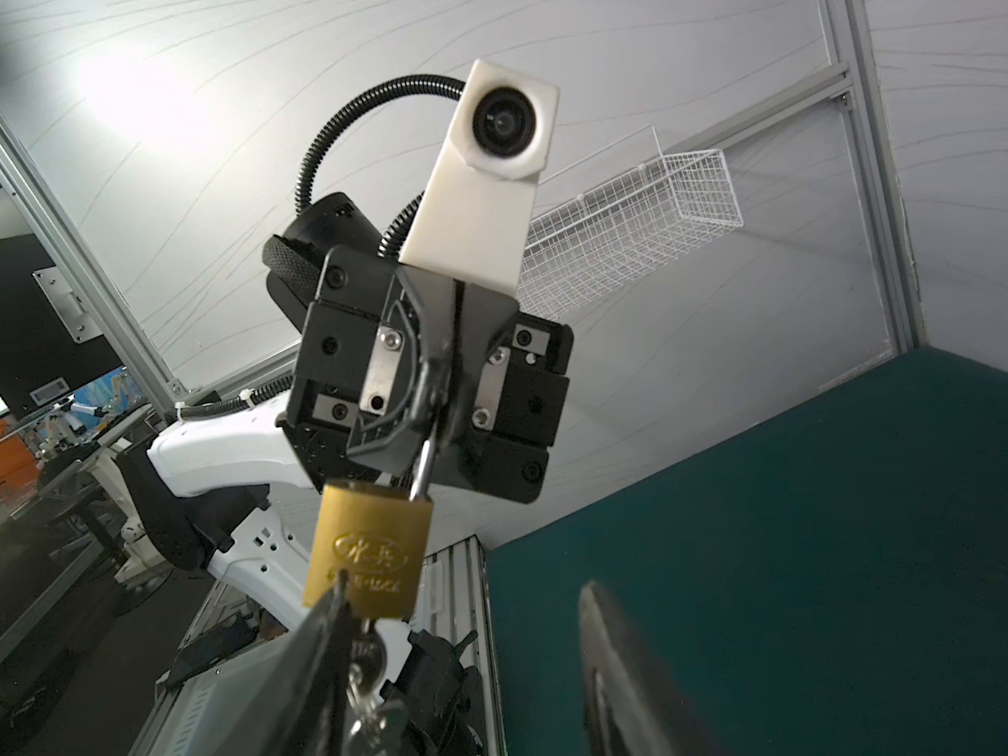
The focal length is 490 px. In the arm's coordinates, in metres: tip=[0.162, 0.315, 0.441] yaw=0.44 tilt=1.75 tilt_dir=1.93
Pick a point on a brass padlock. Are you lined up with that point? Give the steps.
Brass padlock: pixel (370, 553)
Spot straight below the gripper: below the image
Offset right in the image ≈ -0.015 m
Offset up in the image ≈ 0.012 m
Image right, in the arm's axes = (cos(yaw), sin(yaw)) = (cos(0.44), sin(0.44)) = (0.905, 0.426)
Image up, in the arm's axes = (-sin(yaw), cos(yaw)) = (-0.426, 0.905)
Move = offset right · image right + offset up · image up = -0.015 · (0.905, 0.426) + 0.012 · (-0.426, 0.905) = (-0.019, 0.004) m
New position = tip + move = (0.162, 0.315) + (-0.019, 0.004) = (0.143, 0.319) m
Length of the move = √((-0.019)² + 0.004²) = 0.019 m
Lined up (within 0.02 m)? 0.019 < 0.02, so yes
